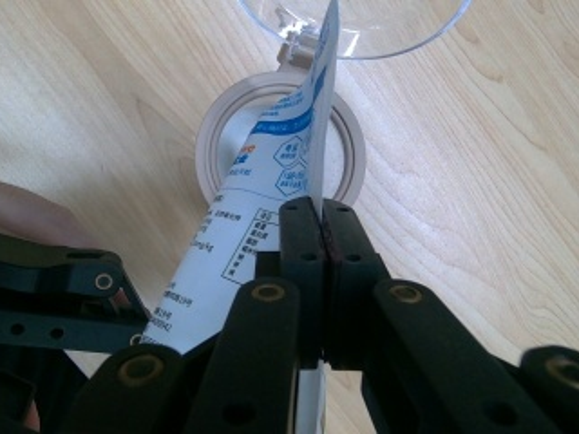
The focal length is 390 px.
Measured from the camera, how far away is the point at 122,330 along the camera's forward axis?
0.119 m

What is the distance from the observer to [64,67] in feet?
0.803

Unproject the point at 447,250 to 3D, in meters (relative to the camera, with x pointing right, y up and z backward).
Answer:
(0.117, -0.025, -0.294)

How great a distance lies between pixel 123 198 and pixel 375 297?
0.222 m

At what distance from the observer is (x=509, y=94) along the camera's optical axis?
296 mm

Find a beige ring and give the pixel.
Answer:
[350,143]

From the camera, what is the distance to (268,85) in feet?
0.574

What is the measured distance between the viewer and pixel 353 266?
7.8 cm

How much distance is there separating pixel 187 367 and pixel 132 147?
0.734 ft

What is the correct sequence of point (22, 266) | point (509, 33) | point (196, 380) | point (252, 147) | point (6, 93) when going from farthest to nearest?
point (509, 33) → point (6, 93) → point (252, 147) → point (22, 266) → point (196, 380)

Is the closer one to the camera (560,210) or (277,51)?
(277,51)

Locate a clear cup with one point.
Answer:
(368, 28)

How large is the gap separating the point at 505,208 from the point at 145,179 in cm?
26.3

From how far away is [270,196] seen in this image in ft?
0.437

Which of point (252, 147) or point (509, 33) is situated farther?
point (509, 33)

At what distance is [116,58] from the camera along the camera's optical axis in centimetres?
25.0

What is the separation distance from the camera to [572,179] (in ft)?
1.013

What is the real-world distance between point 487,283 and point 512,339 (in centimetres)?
5.1

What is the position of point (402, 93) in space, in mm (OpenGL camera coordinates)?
(81, 89, -282)
